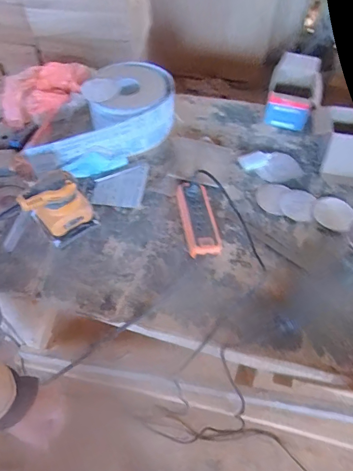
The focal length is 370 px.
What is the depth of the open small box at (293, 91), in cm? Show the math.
Edge pixels: (303, 54), (288, 130)
Actual span: about 21.3 cm
Span in the image = sqrt((303 - 288)^2 + (130 - 54)^2) = 77 px
Distance = focal length * actual span / span in the image = 370 * 21.3 / 77 = 102.4 cm
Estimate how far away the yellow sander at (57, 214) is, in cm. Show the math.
Edge pixels: (37, 179), (78, 236)
Actual span: about 14.5 cm
Span in the image = sqrt((78 - 37)^2 + (236 - 179)^2) = 70 px
Distance = focal length * actual span / span in the image = 370 * 14.5 / 70 = 76.6 cm
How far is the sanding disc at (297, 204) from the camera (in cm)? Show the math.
Edge pixels: (279, 203), (315, 203)
Actual span: about 8.5 cm
Span in the image = 315 - 279 = 36 px
Distance = focal length * actual span / span in the image = 370 * 8.5 / 36 = 87.4 cm
